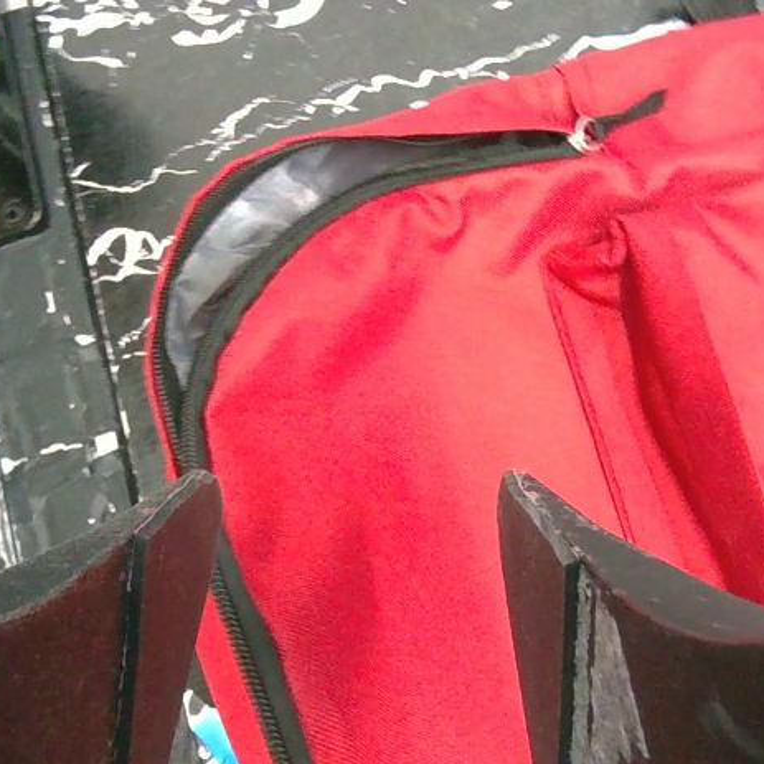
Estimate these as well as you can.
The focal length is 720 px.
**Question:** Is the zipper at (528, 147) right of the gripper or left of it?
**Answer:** right

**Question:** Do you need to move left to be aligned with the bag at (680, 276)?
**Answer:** Nope

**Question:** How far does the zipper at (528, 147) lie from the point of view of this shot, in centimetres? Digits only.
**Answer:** 27.7

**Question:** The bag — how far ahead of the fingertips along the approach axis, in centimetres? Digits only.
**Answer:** 11.2

